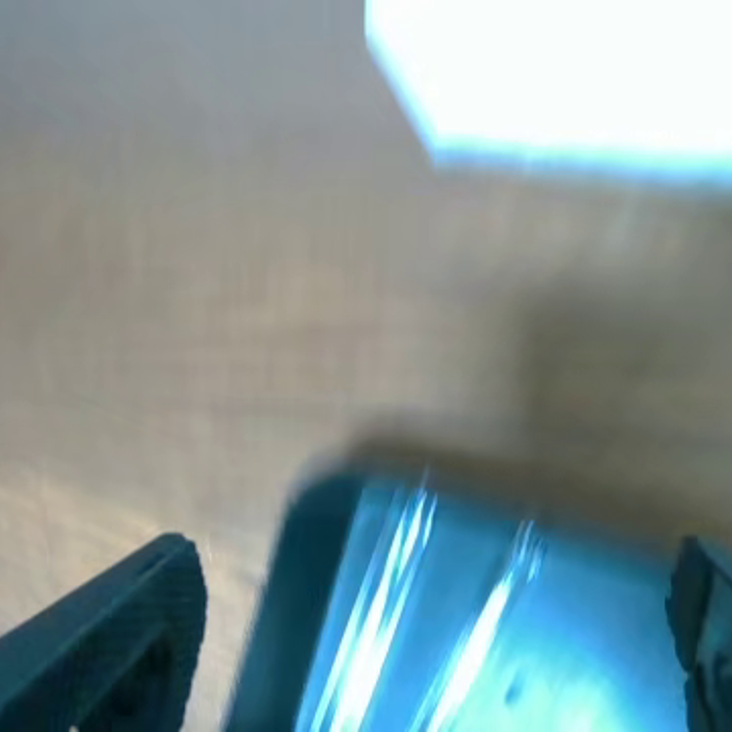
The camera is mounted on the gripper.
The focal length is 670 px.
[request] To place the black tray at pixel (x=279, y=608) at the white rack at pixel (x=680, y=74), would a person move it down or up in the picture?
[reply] up
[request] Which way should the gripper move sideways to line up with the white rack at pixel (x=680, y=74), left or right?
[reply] right
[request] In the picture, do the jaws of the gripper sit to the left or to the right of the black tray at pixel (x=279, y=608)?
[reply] right
